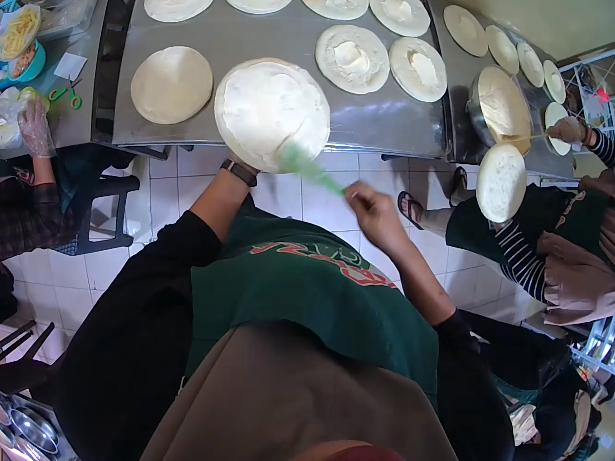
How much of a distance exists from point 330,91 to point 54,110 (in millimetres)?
729

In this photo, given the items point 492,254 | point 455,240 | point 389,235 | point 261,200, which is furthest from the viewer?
point 261,200

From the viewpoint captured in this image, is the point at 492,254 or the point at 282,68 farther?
the point at 492,254

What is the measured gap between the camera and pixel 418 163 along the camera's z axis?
146.6 cm

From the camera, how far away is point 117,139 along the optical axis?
550mm

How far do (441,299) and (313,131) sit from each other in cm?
33.8

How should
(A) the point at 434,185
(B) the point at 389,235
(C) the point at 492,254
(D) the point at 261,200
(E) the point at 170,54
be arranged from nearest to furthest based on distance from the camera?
(B) the point at 389,235 < (E) the point at 170,54 < (C) the point at 492,254 < (D) the point at 261,200 < (A) the point at 434,185

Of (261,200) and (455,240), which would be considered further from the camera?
(261,200)

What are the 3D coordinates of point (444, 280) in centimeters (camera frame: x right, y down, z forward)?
(85.7, 31.3, 161.1)

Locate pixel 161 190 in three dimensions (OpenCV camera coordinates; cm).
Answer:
(-70.8, -18.9, 124.9)

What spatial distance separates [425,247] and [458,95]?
101.2cm

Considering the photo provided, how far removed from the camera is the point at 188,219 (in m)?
0.397

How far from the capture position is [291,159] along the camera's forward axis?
42.8cm

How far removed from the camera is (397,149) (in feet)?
2.332

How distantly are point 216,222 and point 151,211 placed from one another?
1.058 m

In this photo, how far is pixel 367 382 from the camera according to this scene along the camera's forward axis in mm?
182

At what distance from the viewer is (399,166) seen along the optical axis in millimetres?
1440

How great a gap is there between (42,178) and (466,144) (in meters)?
1.178

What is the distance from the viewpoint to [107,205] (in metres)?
1.179

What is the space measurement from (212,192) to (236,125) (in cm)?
10.9

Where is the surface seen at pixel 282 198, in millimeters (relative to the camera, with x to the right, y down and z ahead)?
(-120, -151, 1352)

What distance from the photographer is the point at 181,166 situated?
124.1cm

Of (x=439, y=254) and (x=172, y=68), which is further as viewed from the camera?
(x=439, y=254)
